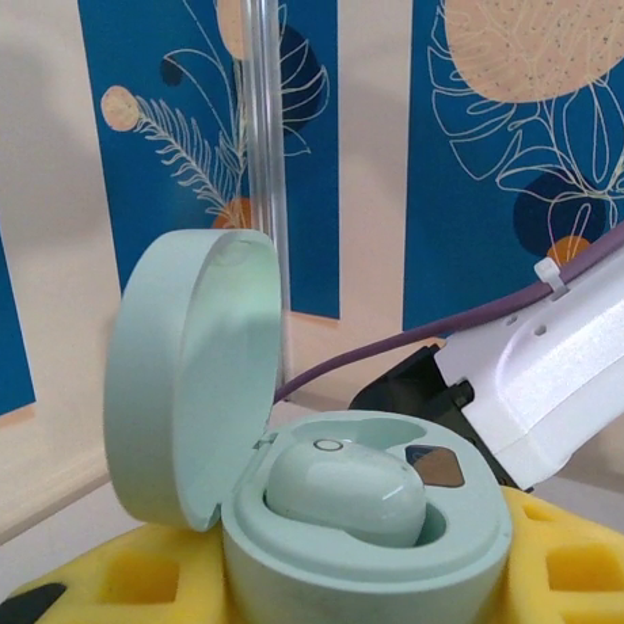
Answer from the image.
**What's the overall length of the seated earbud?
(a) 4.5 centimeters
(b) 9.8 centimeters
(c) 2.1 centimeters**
c

